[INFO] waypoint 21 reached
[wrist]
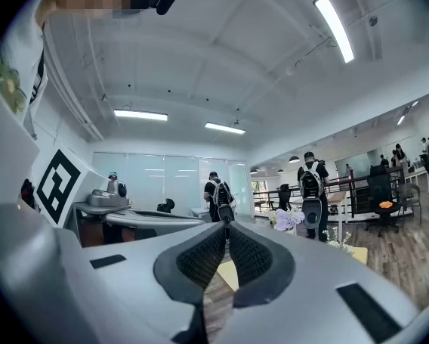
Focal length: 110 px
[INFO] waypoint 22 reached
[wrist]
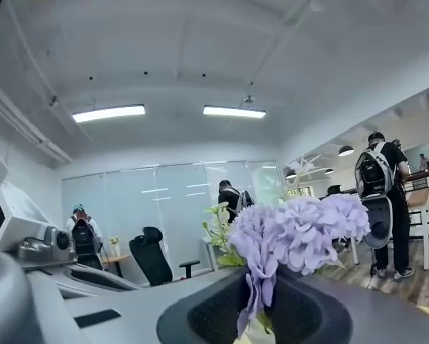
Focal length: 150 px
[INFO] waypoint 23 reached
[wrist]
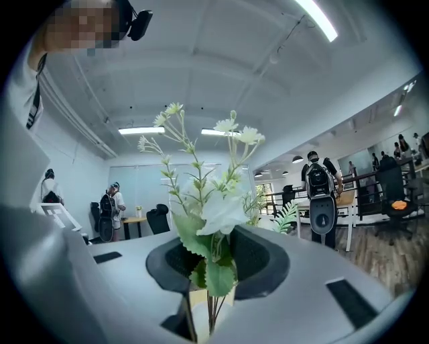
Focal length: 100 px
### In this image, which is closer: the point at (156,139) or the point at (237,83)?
The point at (237,83)

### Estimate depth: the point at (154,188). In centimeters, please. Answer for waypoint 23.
Around 318 centimetres

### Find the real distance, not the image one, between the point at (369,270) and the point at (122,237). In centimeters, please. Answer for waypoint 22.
Around 438 centimetres

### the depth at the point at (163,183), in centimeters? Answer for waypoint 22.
Around 365 centimetres

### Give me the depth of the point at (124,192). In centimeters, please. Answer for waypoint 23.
Around 281 centimetres

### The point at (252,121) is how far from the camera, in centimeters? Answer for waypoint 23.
Around 365 centimetres

